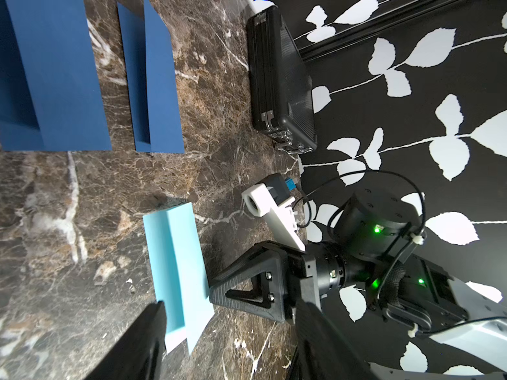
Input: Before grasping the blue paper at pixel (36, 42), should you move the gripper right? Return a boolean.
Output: False
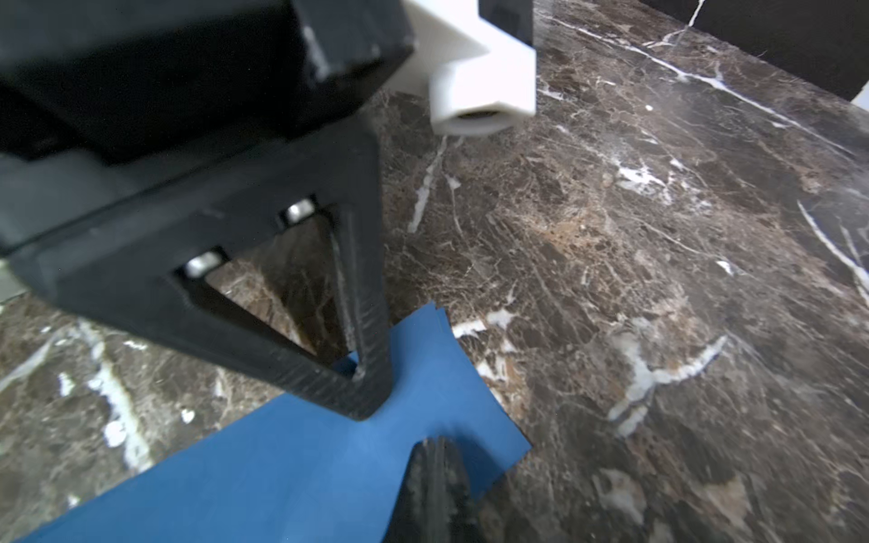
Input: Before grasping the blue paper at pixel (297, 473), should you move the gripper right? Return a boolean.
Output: False
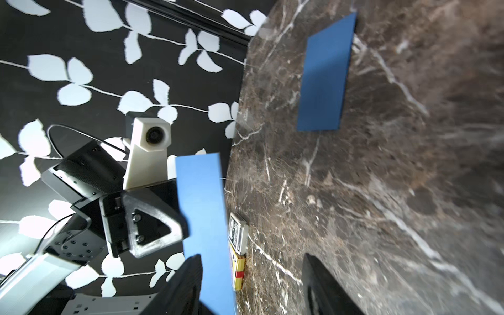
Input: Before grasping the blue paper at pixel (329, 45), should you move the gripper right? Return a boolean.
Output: True
